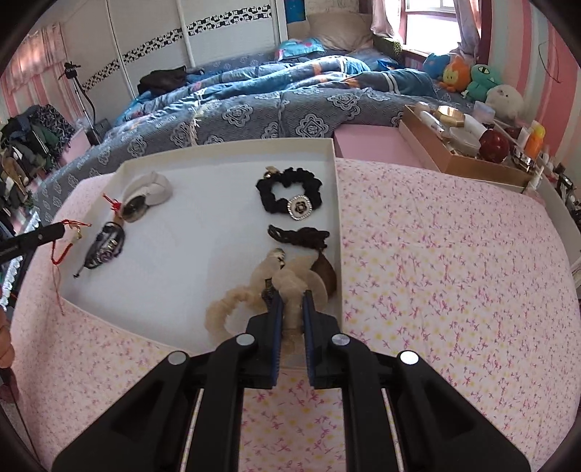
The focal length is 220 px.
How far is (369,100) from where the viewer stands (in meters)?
0.471

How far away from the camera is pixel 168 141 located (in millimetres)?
534

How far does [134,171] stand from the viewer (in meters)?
0.292

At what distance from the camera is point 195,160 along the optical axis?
0.278m

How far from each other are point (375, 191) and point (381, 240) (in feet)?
0.212

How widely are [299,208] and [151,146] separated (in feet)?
1.954

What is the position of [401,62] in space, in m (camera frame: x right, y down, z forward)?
(0.838, -1.328, 1.139)

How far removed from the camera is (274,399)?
0.125m

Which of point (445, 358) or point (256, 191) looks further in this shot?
point (256, 191)

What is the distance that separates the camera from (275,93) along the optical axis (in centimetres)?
55.0

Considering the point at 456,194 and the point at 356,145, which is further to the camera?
the point at 356,145

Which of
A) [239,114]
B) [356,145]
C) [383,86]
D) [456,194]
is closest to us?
[456,194]

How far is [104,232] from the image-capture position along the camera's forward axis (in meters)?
0.218

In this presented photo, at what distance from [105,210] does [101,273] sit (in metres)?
0.114

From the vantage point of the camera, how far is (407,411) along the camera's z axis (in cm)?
4.3

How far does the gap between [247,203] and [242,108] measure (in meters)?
0.415

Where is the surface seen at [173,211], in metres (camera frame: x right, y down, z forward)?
(-0.140, -0.033, 0.238)

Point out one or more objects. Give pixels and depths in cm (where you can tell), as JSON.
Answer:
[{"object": "cream scrunchie", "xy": [290, 281], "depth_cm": 11.5}, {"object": "tray", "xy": [331, 189]}]
